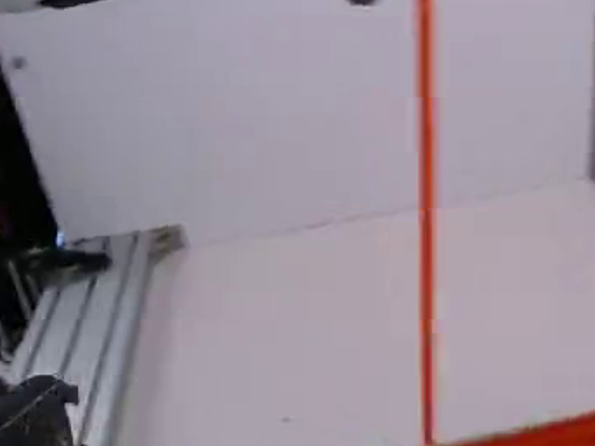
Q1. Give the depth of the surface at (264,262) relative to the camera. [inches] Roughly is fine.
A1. around 38 inches

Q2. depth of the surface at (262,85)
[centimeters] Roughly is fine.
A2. around 89 centimeters

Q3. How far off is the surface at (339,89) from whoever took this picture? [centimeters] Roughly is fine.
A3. around 90 centimeters

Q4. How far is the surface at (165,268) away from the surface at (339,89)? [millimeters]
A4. around 342 millimeters

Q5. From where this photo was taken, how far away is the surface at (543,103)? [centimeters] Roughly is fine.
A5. around 94 centimeters

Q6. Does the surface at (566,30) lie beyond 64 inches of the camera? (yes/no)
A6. no

